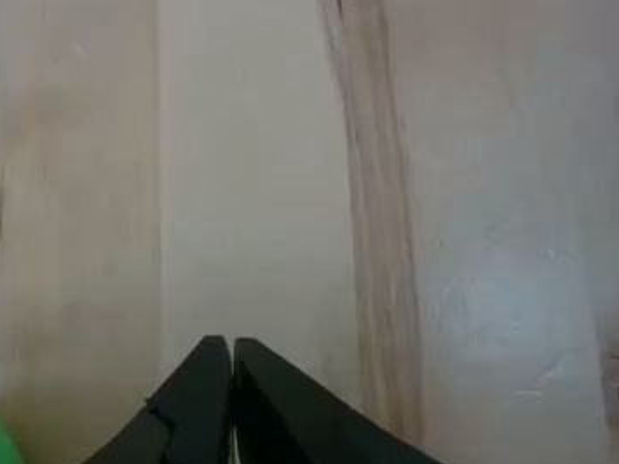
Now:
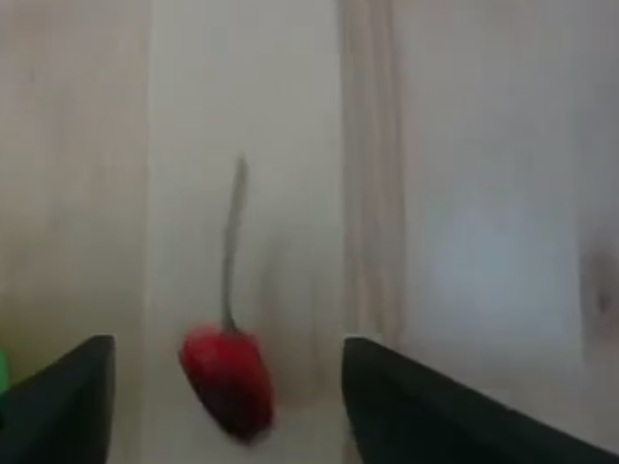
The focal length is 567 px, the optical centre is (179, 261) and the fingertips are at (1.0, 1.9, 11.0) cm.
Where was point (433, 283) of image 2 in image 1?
[450, 377]
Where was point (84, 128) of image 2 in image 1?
[97, 217]
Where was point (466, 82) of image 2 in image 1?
[471, 165]
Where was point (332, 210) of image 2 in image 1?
[343, 295]
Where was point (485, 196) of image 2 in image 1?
[497, 283]
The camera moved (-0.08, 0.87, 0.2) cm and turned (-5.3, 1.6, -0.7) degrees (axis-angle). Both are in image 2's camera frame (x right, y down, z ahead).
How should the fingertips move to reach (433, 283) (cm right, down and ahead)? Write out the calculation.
Same point in image 1: (450, 377)
Lens distortion: small
With the camera's turn undone = (450, 377) rotated by (5.3, -1.6, 0.7) degrees = (426, 325)
Disparity in y = 325 - 283 = 42 px
Pixels from centre = 325 - 261 = 64 px
Depth = (focal length × move down - pixels from centre × move ahead) / disparity = (567 × 0.87 - 64 × 0.2) / 42 = (493.29 - 12.8) / 42 = 480.49 / 42 = 11.4 cm
Right of the camera = (x - centre x) × depth / focal length = (433 - 179) × 11.4 / 567 = 5.1 cm
Down from the camera = (y - centre y) × depth / focal length = (283 - 261) × 11.4 / 567 = 0.4 cm
Offset = (right, down, depth) - fingertips = (5.1, 0.4, 11.4) - (1.0, 1.9, 11.0) = (4.1, -1.5, 0.4) cm
If I closed now, would that point be between the fingertips? maybe
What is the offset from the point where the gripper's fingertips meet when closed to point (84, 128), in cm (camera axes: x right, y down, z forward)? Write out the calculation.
Same point in image 1: (97, 217)
Lens distortion: small
With the camera's turn undone = (97, 217) rotated by (5.3, -1.6, 0.7) degrees = (81, 162)
Disparity in y = 162 - 128 = 34 px
Pixels from centre = 162 - 261 = -99 px
Depth = (focal length × move down - pixels from centre × move ahead) / disparity = (567 × 0.87 - (-99) × 0.2) / 34 = (493.29 - (-19.8)) / 34 = 513.09 / 34 = 15.1 cm
Right of the camera = (x - centre x) × depth / focal length = (84 - 179) × 15.1 / 567 = -2.5 cm
Down from the camera = (y - centre y) × depth / focal length = (128 - 261) × 15.1 / 567 = -3.5 cm
Offset = (right, down, depth) - fingertips = (-2.5, -3.5, 15.1) - (1.0, 1.9, 11.0) = (-3.5, -5.4, 4.1) cm
If I closed now, would that point be between the fingertips? no
